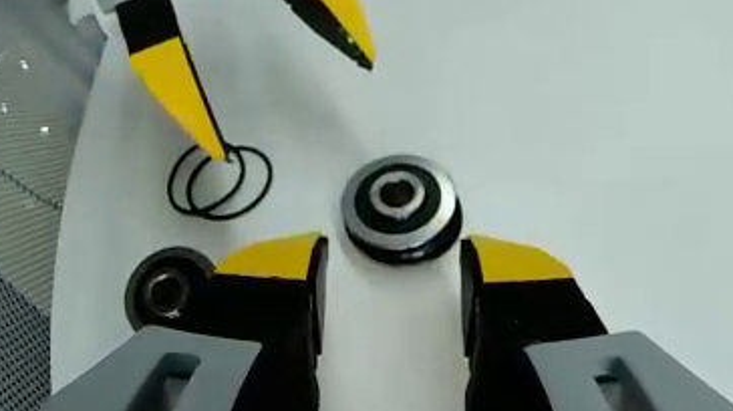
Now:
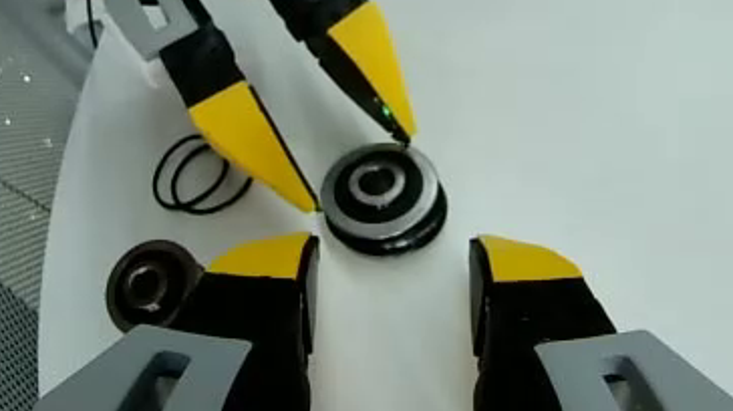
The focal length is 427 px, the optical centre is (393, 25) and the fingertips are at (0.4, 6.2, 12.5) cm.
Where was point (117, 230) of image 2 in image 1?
[130, 232]
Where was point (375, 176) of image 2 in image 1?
[395, 187]
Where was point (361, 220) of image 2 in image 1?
[381, 231]
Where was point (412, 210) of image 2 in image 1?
[431, 222]
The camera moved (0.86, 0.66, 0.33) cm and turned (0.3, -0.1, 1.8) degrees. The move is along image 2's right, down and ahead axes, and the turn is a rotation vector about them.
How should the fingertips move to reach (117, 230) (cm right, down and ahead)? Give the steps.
Match in image 1: (130, 232)
Lens distortion: too large to triangulate
Estimated depth ≈ 14.7 cm
Right of the camera ≈ -12.5 cm
Down from the camera ≈ 9.3 cm
From the fingertips = (right, down, depth) − fingertips = (-12.5, 9.3, 14.7) − (0.4, 6.2, 12.5) = (-12.9, 3.1, 2.2) cm
Between the fingers? no
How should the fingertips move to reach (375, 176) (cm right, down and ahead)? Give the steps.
Match in image 1: (395, 187)
Lens distortion: small
Corrected for the turn = (395, 187) rotated by (-0.3, 0.1, -1.8) degrees = (401, 189)
Disparity in x = 401 − 375 = 26 px
Pixels from centre = 401 − 393 = 8 px
Depth = (focal length × move right − pixels from centre × move ahead) ÷ disparity = (427 × 0.86 − 8 × 0.33) ÷ 26 = (367.22 − 2.64) ÷ 26 = 364.58 ÷ 26 = 14.0 cm
Right of the camera ≈ -0.6 cm
Down from the camera ≈ 5.2 cm
From the fingertips = (right, down, depth) − fingertips = (-0.6, 5.2, 14.0) − (0.4, 6.2, 12.5) = (-1.0, -1.0, 1.5) cm
Between the fingers? maybe
